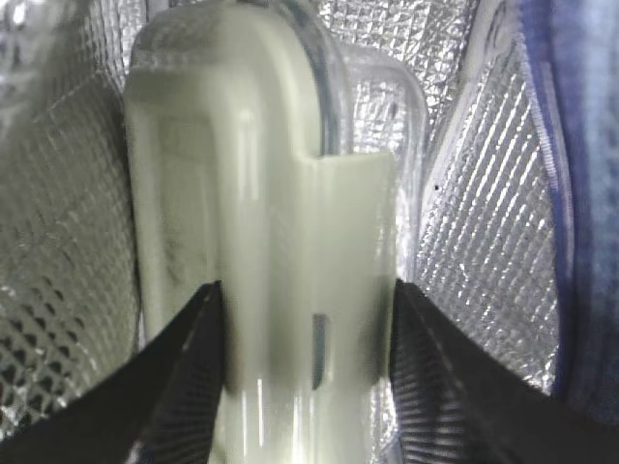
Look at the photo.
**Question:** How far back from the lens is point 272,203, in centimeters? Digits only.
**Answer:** 10.1

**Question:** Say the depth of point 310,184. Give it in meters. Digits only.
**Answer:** 0.097

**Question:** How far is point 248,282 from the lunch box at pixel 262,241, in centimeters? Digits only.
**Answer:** 1.1

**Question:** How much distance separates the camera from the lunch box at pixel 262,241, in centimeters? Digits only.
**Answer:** 10.4

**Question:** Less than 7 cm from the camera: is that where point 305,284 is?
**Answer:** no

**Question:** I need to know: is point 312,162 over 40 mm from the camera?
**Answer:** yes

